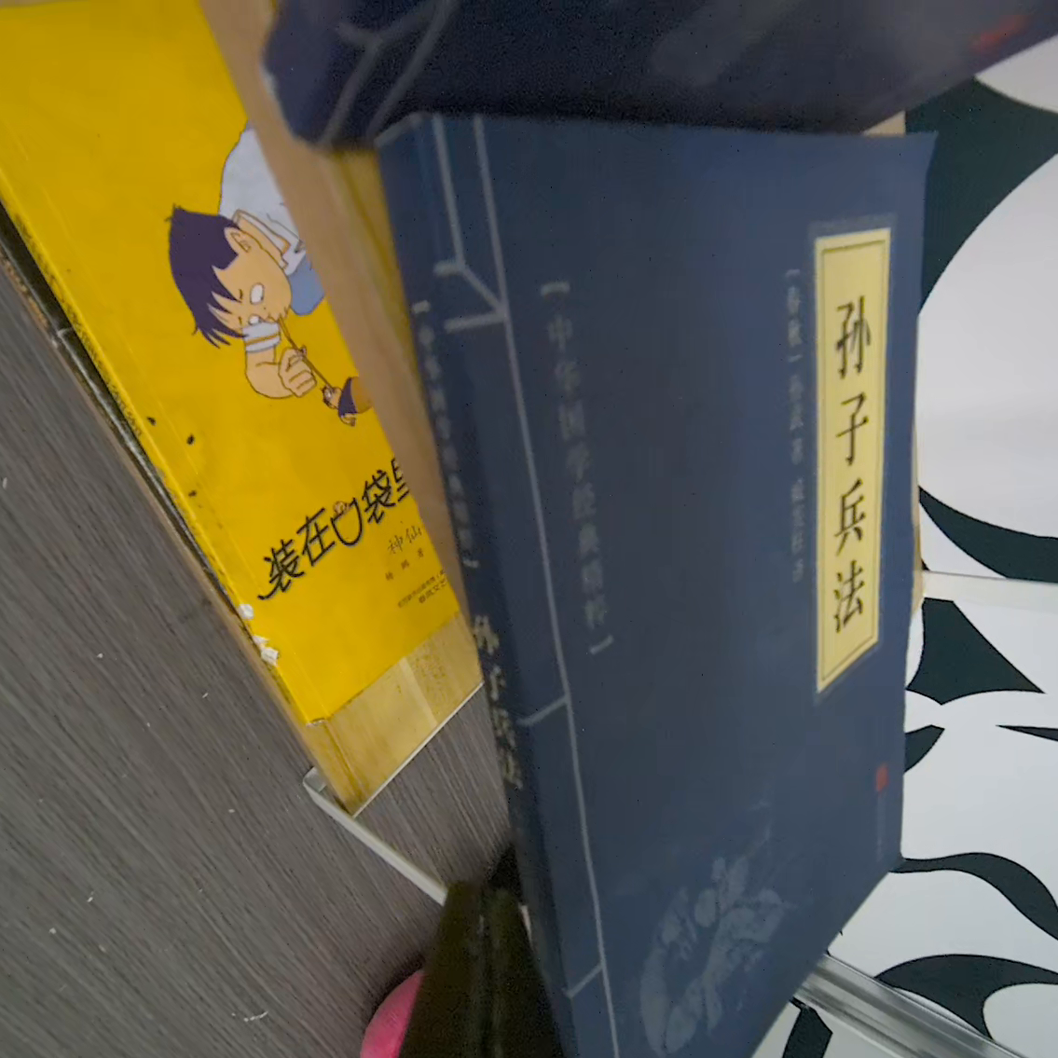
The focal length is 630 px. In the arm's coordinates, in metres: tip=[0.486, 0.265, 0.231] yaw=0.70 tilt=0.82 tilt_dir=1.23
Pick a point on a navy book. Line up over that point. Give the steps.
Navy book: at (659, 581)
Where the gripper would land: (123, 667)
Gap right in the image ≈ 0.026 m
Gap up in the image ≈ 0.047 m
Image right, in the arm's axes = (cos(yaw), sin(yaw)) = (cos(0.70), sin(0.70)) = (0.765, 0.644)
Image up, in the arm's axes = (-sin(yaw), cos(yaw)) = (-0.644, 0.765)
Move = gap right · image right + gap up · image up = 0.026 · (0.765, 0.644) + 0.047 · (-0.644, 0.765) = (-0.010, 0.053) m
Target = tip + move = (0.486, 0.265) + (-0.010, 0.053) = (0.476, 0.318) m
Length of the move = √((-0.010)² + 0.053²) = 0.054 m
Lined up before the move (within 0.02 m)? 0.054 ≥ 0.02, so no
